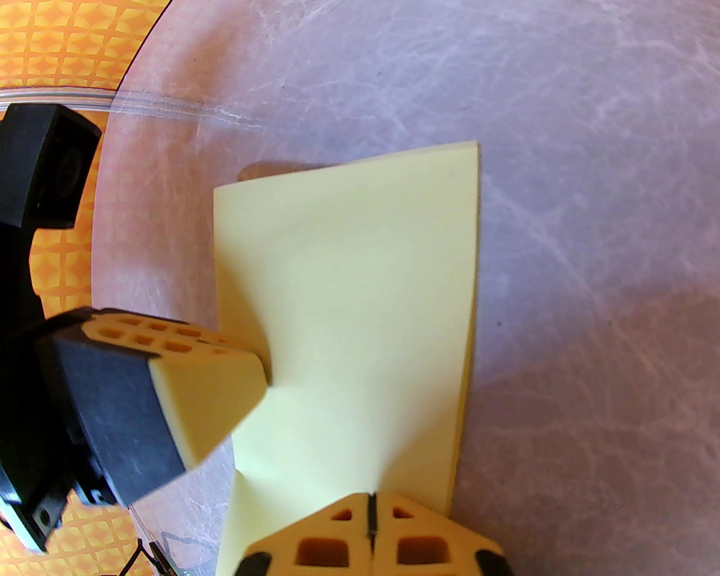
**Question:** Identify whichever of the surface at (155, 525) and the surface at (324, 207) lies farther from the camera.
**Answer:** the surface at (155, 525)

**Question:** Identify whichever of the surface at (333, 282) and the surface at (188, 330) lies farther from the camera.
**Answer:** the surface at (188, 330)

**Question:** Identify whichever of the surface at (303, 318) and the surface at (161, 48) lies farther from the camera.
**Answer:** the surface at (161, 48)

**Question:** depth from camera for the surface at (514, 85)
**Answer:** 6.1 cm

